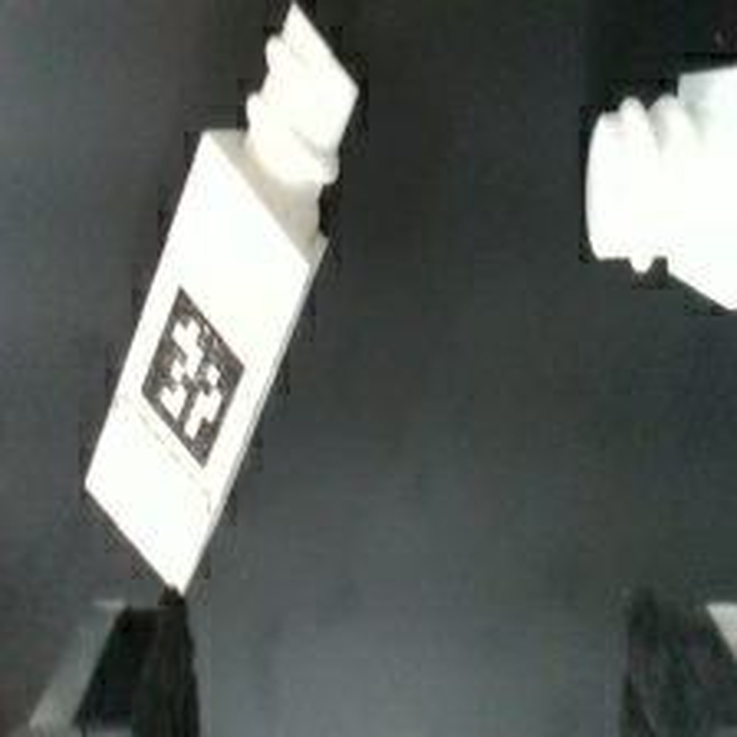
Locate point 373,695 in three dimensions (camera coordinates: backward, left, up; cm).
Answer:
(-17.4, 0.0, -6.3)

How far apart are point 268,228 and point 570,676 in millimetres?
125

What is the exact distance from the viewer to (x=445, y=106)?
14.8 centimetres

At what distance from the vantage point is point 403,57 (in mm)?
147

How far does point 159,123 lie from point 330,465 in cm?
7.7

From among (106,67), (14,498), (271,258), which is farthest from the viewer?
(14,498)

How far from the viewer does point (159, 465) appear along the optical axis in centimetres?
13.6

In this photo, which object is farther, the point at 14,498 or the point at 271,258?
the point at 14,498

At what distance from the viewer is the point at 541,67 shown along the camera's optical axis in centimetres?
14.5

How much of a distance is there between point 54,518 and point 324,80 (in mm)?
124

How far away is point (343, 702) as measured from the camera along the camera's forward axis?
17.5 centimetres

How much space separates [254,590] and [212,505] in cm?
4.1

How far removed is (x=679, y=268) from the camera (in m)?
0.137

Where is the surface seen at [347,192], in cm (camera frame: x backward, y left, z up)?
(-15.2, 0.8, 2.8)

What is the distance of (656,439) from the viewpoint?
15.8 cm

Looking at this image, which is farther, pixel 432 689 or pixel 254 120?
pixel 432 689

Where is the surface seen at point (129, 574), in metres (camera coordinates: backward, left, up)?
(-0.173, 0.081, -0.040)

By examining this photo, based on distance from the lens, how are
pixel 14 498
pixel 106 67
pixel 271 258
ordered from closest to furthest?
pixel 271 258, pixel 106 67, pixel 14 498

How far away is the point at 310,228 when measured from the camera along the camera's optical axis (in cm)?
13.6

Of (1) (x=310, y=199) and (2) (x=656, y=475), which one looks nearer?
(1) (x=310, y=199)

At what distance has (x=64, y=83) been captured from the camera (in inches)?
6.01

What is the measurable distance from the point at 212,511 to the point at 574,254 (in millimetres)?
109

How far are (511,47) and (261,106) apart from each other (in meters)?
0.069
